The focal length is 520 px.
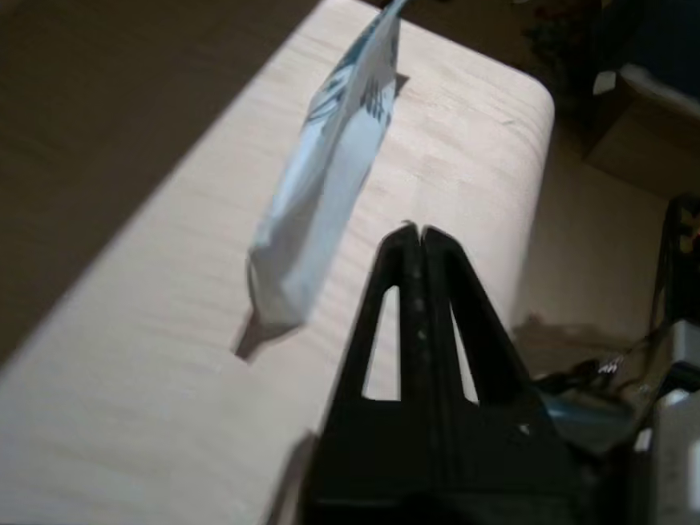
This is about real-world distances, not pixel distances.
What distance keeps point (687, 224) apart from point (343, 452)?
688 millimetres

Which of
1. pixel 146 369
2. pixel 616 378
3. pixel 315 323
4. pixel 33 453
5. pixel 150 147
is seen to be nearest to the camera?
pixel 33 453

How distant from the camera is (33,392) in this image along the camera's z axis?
0.21 meters

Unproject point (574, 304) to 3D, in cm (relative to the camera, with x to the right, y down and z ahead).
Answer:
(52.7, 9.9, 119.1)

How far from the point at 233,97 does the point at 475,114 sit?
16.7cm

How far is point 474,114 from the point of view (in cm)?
36.6

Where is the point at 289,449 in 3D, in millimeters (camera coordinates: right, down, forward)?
(-25, 78, 220)

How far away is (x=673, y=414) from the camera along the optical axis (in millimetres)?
475

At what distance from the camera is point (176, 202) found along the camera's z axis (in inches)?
10.63

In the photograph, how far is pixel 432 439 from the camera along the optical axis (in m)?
0.07

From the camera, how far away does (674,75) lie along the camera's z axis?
1.09 meters

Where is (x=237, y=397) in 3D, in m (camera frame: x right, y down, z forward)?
(-0.047, 0.058, 0.226)

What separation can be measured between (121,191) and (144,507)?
14.9 cm

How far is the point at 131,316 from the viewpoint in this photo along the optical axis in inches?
9.19

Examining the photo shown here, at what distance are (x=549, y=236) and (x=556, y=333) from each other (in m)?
0.27

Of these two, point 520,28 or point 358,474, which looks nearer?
point 358,474

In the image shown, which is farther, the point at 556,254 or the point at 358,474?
the point at 556,254

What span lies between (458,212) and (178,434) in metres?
0.19

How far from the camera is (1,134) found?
0.27 m

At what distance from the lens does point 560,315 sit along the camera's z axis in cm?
116.4

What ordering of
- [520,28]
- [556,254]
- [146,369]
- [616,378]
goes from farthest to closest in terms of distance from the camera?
[520,28] > [556,254] > [616,378] > [146,369]

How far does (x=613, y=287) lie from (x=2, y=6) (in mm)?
1283

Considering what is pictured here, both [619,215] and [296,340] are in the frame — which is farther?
[619,215]
